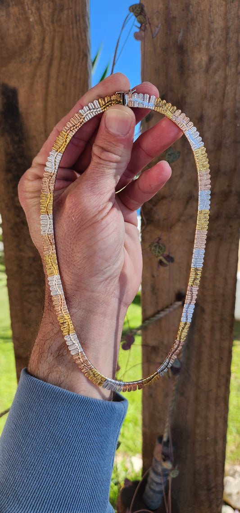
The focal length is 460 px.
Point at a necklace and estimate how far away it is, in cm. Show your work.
Location: (50, 240)
Edges: (114, 390), (134, 93)
Size in pixels = √((134 - 114)² + (390 - 93)²) = 298 px
True size ≈ 18.5 cm
Distance from the camera = focal length · true size / size in pixels = 460 · 18.5 / 298 = 28.6 cm
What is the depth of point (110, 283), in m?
0.31
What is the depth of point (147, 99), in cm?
27.7
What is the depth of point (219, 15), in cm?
30.4
